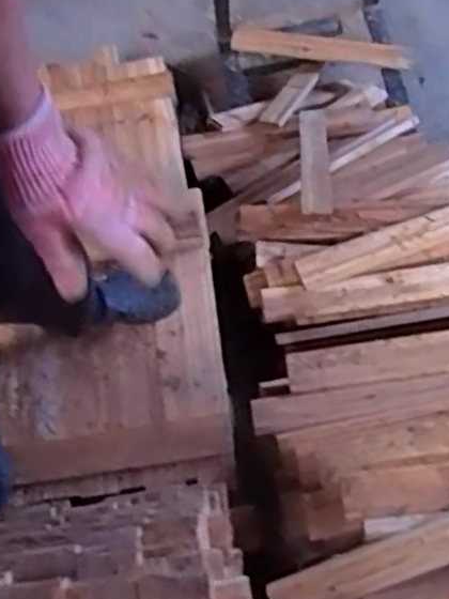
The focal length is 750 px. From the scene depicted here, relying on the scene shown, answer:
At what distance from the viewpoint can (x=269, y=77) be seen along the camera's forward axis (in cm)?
232.6

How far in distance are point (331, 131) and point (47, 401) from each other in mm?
1030

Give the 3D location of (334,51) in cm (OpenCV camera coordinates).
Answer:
(30.3, -68.6, 200.2)

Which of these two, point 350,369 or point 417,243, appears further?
point 417,243

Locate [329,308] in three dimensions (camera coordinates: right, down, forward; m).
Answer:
(0.203, 0.012, 1.467)

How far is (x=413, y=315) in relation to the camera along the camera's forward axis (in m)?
1.481

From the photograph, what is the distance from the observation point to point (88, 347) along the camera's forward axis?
4.212ft

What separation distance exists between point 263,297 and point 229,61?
88.9cm

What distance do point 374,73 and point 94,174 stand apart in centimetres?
171.6

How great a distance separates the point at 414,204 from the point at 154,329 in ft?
2.075

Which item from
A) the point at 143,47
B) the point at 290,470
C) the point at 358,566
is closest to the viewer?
the point at 358,566

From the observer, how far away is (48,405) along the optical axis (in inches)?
49.88

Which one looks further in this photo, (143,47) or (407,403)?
(143,47)

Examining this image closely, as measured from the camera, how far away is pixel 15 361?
1.273 meters

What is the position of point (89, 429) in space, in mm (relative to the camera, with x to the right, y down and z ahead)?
(-217, 202, 1258)

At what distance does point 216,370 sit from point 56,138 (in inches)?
31.94

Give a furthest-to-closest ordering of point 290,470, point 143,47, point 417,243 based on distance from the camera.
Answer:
point 143,47 → point 417,243 → point 290,470

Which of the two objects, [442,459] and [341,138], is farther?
[341,138]

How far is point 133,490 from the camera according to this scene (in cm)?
122.4

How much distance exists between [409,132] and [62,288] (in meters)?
1.495

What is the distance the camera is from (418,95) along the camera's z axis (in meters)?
2.212

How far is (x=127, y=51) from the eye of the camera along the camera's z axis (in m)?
2.238

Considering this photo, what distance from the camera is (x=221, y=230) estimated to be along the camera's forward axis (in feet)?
5.437
